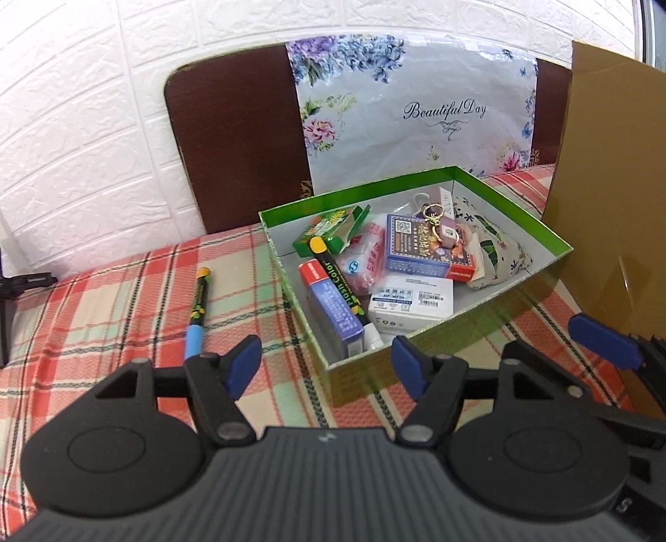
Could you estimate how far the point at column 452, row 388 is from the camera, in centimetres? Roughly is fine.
8
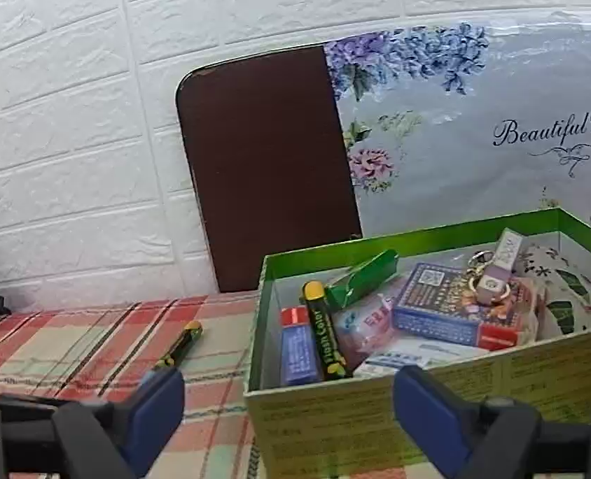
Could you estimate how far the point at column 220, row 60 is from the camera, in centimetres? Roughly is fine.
53
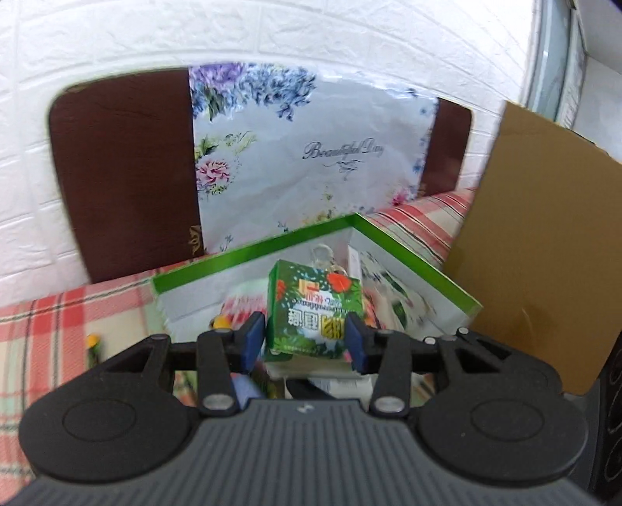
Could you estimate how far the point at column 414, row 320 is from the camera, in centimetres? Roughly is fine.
29
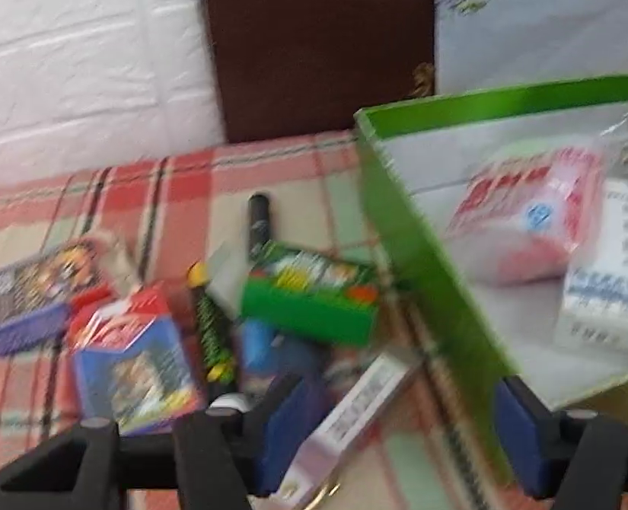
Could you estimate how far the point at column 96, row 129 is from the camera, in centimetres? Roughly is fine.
43
